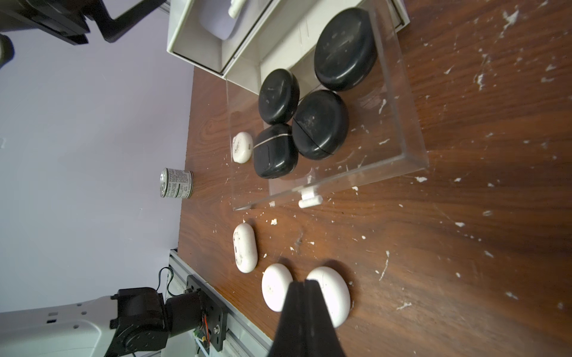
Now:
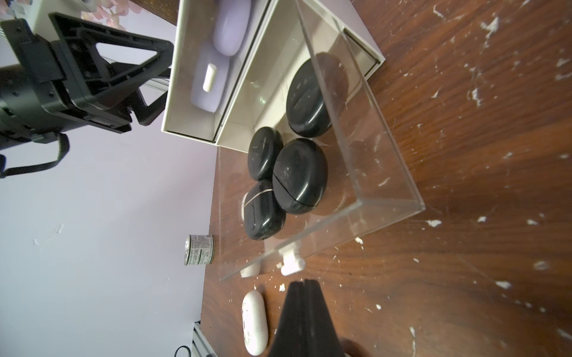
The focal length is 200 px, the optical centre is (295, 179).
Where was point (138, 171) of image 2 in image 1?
[97, 89]
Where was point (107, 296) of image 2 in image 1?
[74, 222]
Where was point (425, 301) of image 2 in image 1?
[402, 233]
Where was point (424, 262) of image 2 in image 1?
[407, 207]
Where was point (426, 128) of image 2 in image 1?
[432, 101]
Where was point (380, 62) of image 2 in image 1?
[404, 23]
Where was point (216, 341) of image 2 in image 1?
[198, 264]
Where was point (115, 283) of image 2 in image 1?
[83, 209]
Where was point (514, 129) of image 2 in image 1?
[499, 115]
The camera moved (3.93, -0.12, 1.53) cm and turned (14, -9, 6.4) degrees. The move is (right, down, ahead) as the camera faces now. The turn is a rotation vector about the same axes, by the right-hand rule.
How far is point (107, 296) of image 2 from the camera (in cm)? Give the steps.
Same point in image 1: (74, 222)
Lens distortion: small, but non-square pixels can throw off triangulation
Estimated depth ≈ 51.8 cm
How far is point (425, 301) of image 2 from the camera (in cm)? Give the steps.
Same point in image 1: (402, 233)
Lens distortion: small, but non-square pixels can throw off triangulation
Estimated depth ≈ 11.9 cm
